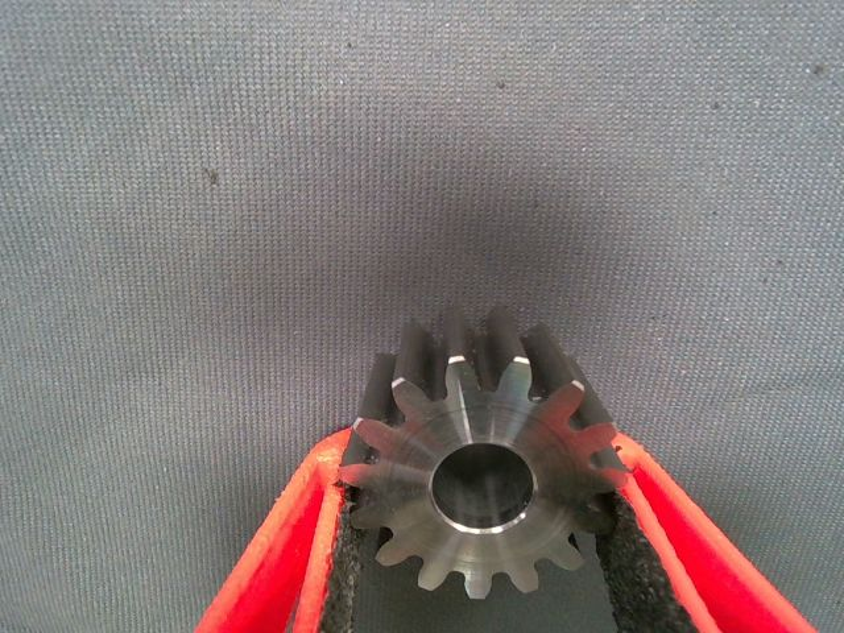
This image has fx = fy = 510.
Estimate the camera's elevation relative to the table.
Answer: 8.7 cm.
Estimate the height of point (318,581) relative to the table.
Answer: 3.5 cm.
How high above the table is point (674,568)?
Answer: 3.3 cm.
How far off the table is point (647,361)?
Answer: 0.0 cm.
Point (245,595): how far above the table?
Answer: 3.8 cm.
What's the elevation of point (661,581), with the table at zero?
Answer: 3.3 cm.
